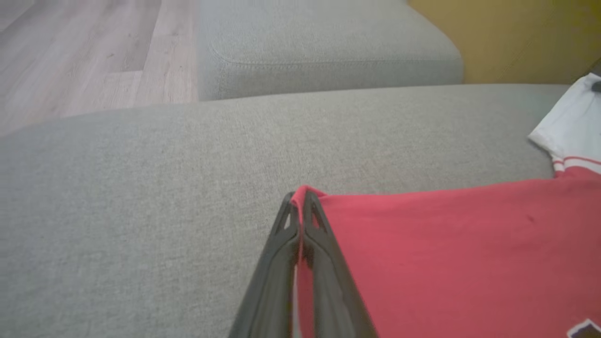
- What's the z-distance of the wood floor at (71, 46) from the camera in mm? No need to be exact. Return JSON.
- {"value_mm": 965}
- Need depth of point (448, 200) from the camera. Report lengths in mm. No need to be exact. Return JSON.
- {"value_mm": 170}
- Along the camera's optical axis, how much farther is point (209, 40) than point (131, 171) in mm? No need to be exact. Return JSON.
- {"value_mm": 226}
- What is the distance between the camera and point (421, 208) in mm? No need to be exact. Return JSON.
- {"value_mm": 164}
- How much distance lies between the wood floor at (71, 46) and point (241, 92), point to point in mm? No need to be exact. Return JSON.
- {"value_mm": 1190}
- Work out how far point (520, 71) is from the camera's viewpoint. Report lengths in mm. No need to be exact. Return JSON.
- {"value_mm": 467}
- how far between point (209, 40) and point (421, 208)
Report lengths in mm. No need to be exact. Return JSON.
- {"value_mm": 440}
